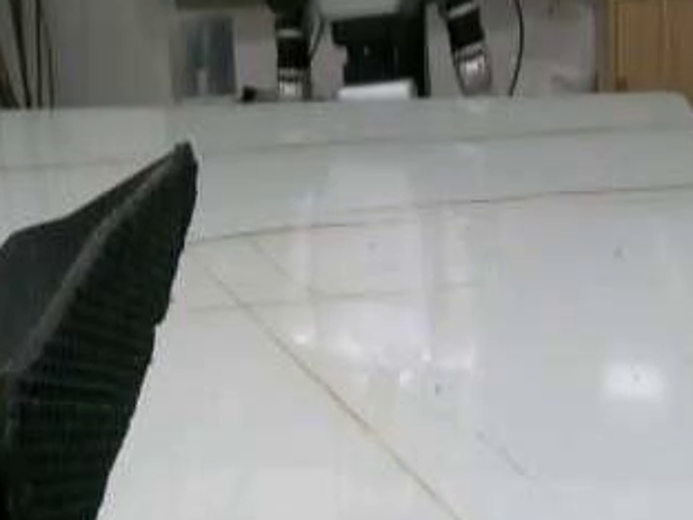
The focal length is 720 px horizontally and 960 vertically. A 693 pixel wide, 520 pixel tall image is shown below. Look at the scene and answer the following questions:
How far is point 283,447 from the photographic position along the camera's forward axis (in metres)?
0.315

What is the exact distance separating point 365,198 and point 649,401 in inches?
12.92

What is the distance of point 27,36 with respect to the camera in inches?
114.52

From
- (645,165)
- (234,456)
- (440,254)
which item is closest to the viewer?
(234,456)

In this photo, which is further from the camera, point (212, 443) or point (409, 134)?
point (409, 134)

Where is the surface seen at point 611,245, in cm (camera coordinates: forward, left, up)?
(46.6, -17.8, 0.7)

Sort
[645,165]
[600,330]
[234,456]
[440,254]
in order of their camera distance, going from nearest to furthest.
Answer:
[234,456], [600,330], [440,254], [645,165]

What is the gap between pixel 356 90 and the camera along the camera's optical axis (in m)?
1.092

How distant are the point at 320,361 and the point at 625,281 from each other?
0.183 meters

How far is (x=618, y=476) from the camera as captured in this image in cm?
26.9

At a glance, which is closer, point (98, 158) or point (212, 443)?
point (212, 443)

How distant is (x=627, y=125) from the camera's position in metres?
0.740

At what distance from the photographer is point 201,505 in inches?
11.39

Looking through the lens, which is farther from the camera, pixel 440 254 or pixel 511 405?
pixel 440 254

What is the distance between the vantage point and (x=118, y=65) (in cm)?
289.6

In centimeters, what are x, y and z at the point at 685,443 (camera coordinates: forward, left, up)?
(28.1, -13.6, -5.5)

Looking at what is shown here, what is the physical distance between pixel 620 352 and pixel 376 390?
121 mm

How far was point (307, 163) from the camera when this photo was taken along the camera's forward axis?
718 millimetres

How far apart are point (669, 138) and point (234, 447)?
0.532 m

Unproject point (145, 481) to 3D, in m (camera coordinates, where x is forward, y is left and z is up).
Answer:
(0.306, 0.078, -0.065)

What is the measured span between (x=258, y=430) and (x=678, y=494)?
0.569 ft

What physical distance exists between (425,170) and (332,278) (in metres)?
0.222

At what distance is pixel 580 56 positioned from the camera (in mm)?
2338
